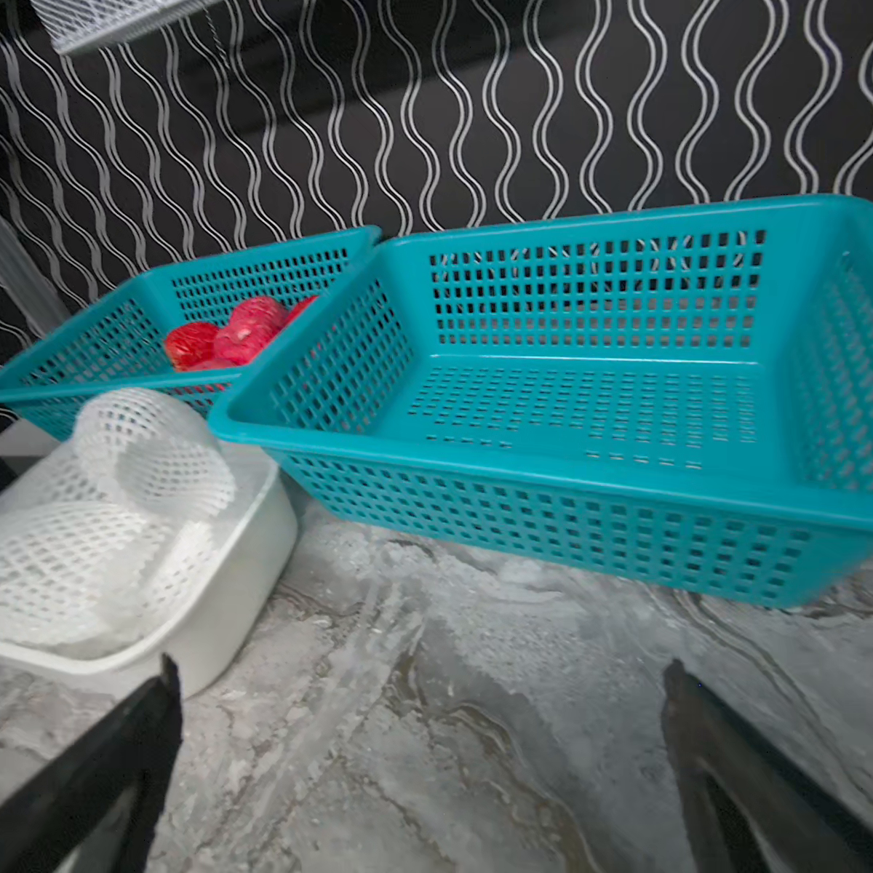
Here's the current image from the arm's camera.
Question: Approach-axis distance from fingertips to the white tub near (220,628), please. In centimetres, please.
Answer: ~13.2cm

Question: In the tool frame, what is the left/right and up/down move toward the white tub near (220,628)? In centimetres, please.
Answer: left by 11.5cm, down by 12.6cm

